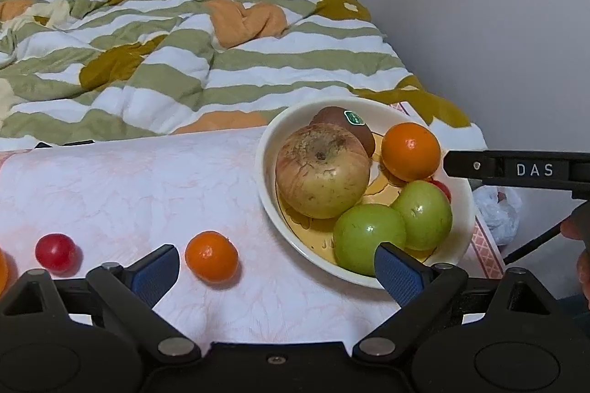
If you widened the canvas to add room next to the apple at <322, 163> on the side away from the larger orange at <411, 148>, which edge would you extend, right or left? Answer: left
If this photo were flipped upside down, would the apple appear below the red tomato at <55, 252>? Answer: yes
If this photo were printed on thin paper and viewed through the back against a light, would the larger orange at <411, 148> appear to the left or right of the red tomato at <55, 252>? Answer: left
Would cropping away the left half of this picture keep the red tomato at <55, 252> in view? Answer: no
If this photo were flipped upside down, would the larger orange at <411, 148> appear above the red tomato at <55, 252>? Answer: no
